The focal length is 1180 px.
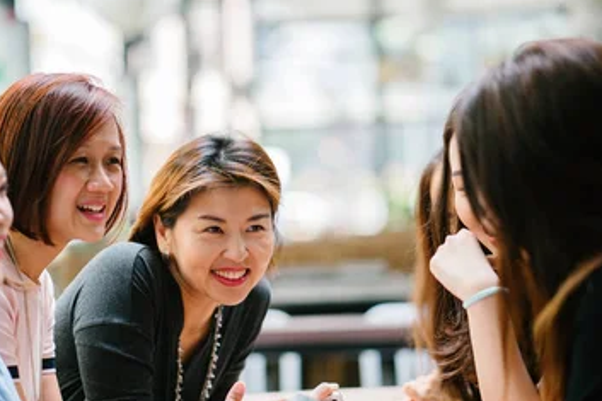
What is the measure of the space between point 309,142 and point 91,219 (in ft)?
63.6

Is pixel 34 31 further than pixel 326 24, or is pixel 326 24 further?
pixel 326 24

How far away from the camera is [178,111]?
54.9 feet

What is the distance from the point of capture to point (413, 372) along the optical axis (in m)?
4.66

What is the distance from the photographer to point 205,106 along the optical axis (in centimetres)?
1836

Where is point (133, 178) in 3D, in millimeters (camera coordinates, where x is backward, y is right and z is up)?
(-14615, -2082, 277)

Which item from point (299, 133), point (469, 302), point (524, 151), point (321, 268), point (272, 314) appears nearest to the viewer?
point (524, 151)

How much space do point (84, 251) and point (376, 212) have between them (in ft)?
42.5

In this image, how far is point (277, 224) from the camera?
2.70 metres

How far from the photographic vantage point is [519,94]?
4.87 feet

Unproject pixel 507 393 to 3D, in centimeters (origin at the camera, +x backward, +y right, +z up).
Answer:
(-207, 36, -33)

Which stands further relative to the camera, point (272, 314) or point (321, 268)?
point (321, 268)

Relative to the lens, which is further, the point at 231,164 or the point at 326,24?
the point at 326,24

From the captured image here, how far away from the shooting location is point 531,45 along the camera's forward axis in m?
1.56

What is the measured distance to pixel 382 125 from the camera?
21.5m

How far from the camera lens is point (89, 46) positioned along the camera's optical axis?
1376cm

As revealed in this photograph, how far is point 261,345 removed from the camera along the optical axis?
4555mm

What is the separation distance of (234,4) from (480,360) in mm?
19381

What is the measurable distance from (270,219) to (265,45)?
63.1 ft

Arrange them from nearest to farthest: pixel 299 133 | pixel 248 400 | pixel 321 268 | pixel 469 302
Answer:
1. pixel 469 302
2. pixel 248 400
3. pixel 321 268
4. pixel 299 133

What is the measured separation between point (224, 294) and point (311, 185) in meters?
19.2

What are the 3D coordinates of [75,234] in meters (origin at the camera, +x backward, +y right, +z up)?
(-2.21, -0.43, -0.06)

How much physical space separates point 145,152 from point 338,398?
1376 cm
